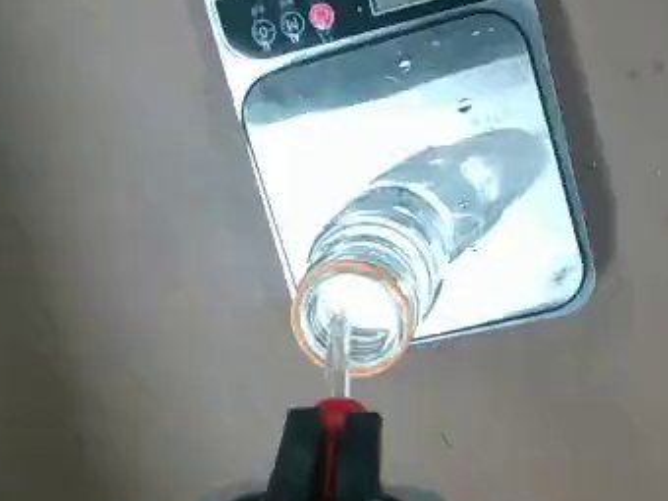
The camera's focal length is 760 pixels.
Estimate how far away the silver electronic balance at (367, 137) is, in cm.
34.7
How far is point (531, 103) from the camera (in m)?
0.332
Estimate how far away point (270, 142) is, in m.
0.353
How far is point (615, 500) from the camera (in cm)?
40.4
